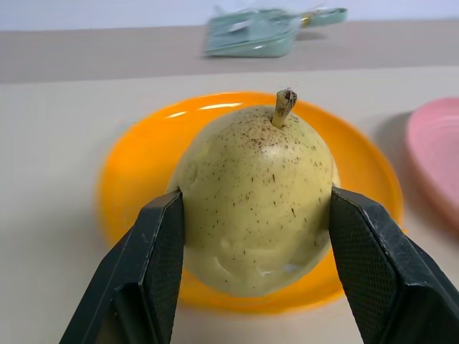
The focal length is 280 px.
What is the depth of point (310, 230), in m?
0.09
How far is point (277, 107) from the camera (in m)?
0.09
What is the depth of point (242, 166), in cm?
8.6
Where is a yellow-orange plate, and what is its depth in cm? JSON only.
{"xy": [136, 165], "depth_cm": 20.7}
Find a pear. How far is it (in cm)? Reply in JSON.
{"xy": [255, 197], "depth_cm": 8.6}
